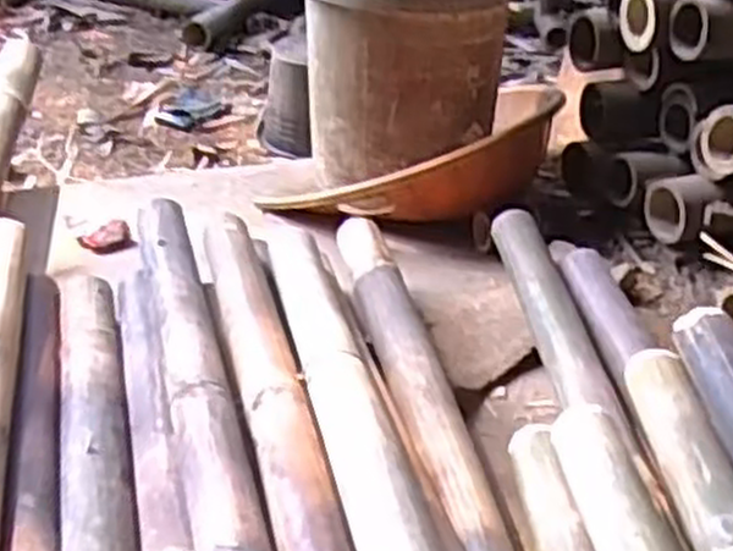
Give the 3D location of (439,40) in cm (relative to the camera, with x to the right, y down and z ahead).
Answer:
(9.2, -29.5, 123.1)

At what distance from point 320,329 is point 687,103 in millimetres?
597

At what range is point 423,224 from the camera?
4.317ft

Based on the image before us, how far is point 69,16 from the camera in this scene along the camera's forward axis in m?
2.593

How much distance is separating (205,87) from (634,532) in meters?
1.753

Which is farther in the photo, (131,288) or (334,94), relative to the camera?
(334,94)

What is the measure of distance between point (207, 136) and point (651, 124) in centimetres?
108.3

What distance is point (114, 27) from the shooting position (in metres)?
2.555

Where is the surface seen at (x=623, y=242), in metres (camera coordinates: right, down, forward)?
(0.337, -0.043, 1.264)

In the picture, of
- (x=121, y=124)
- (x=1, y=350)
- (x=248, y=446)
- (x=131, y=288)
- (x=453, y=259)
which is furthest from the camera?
(x=121, y=124)

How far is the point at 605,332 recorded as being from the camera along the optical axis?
991mm

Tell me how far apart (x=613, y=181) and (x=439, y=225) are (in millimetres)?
241

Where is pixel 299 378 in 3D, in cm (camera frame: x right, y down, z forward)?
(-5.8, 9.1, 87.4)

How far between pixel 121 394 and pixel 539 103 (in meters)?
0.803

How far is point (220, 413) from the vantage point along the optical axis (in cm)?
83.3

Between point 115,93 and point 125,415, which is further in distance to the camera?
point 115,93

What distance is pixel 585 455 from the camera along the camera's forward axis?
799 mm

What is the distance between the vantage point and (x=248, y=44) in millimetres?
2442

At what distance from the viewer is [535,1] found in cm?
255.5

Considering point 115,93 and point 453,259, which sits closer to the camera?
point 453,259

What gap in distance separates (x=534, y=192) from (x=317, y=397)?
63.3 centimetres

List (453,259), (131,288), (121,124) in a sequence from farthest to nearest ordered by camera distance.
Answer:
(121,124) > (453,259) > (131,288)

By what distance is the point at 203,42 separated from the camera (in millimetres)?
2420
